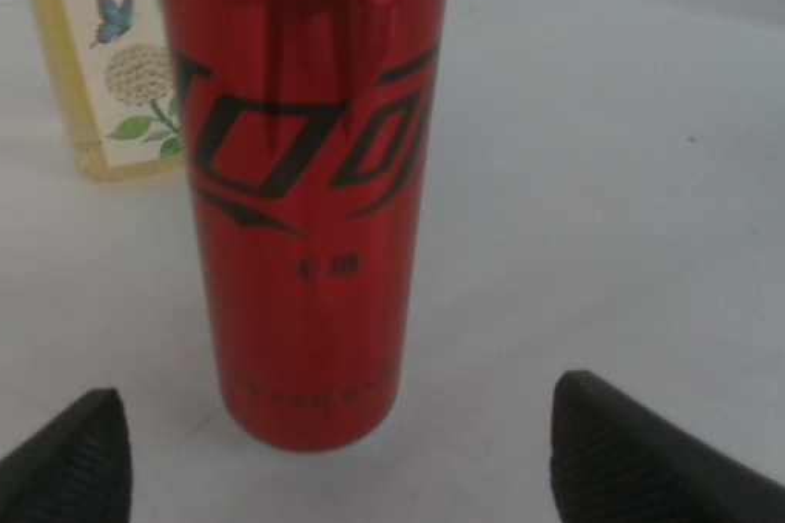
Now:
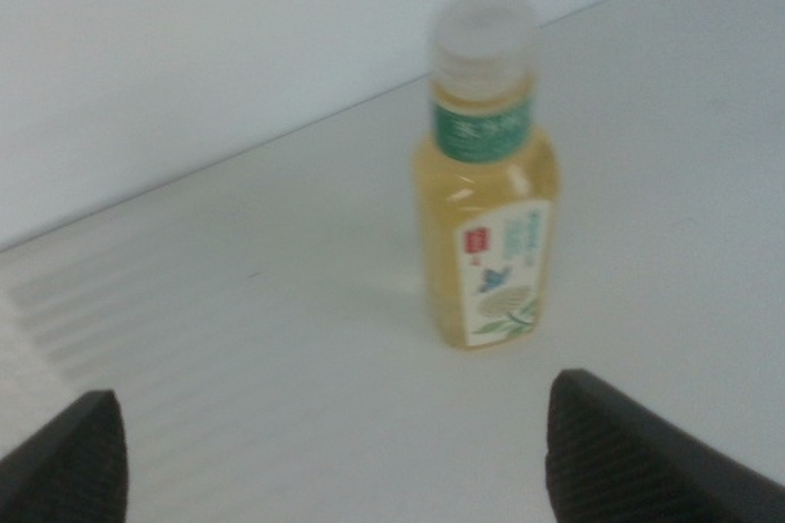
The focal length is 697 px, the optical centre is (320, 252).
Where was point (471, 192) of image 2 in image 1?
out of view
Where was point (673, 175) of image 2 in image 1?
hidden
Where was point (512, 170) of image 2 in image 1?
out of view
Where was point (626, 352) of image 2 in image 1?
hidden
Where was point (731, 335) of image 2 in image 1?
hidden
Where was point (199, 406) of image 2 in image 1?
out of view
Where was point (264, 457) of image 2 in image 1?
out of view
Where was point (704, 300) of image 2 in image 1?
hidden
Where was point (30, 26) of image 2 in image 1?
out of view
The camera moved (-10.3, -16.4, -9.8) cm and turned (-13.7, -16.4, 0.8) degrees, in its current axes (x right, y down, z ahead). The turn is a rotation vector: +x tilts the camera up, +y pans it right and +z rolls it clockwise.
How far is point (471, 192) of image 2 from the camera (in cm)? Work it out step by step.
Same point in image 1: out of view, so can't triangulate
Estimated depth ≈ 29.8 cm
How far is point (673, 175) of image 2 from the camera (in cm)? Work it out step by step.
Same point in image 1: hidden, so can't triangulate
Estimated depth ≈ 45.1 cm
